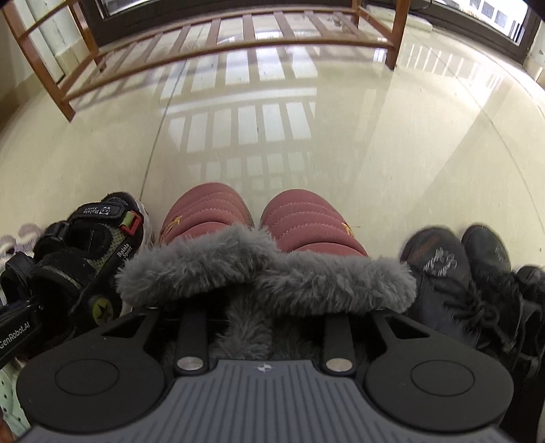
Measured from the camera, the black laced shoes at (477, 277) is 7.0 inches away.
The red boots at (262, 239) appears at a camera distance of 3.7 inches.
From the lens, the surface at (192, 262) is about 3.4 inches away.
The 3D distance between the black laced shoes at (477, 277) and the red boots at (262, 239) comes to 8.9 inches.
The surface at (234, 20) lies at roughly 19.8 inches from the camera.
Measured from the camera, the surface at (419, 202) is 10.0 inches away.
